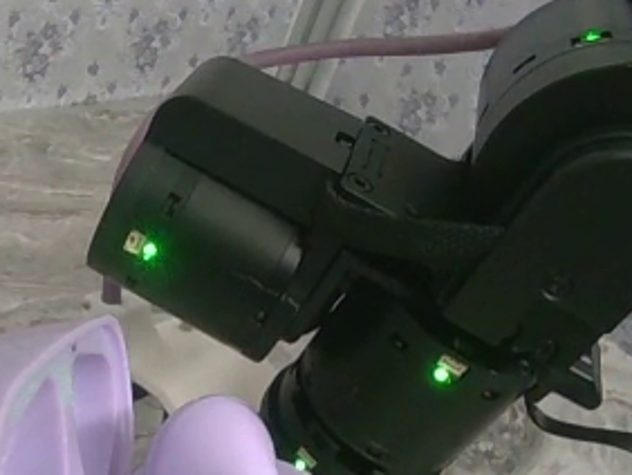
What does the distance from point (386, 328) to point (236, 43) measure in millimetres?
650

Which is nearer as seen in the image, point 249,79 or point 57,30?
point 249,79

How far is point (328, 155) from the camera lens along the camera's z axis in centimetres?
23.3

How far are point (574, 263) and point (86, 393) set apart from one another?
14.1 centimetres

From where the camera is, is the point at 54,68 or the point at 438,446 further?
the point at 54,68

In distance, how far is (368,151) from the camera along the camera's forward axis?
0.797 ft

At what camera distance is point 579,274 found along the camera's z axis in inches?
7.94

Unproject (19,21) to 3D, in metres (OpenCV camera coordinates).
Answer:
(-0.221, -0.161, 0.648)

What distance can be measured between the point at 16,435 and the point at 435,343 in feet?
0.584

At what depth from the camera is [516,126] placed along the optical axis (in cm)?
20.2

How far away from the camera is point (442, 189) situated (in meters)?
0.245

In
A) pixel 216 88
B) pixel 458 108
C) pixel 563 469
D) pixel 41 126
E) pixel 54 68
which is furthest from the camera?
pixel 458 108

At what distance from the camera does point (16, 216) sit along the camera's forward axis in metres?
0.548

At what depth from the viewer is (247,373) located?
0.338 metres

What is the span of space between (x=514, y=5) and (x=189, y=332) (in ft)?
1.824

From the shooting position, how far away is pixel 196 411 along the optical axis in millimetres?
82

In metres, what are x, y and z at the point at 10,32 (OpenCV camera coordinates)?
(-0.228, -0.153, 0.647)

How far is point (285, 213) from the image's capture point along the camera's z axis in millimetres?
236

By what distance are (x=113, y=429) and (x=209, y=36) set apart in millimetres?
762

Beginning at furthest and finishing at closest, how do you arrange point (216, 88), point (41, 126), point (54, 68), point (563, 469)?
point (54, 68) > point (41, 126) > point (563, 469) > point (216, 88)

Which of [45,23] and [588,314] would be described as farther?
[45,23]

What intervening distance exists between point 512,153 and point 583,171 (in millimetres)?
19

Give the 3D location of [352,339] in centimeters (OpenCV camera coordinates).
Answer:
(1.0, 2.9, 25.1)
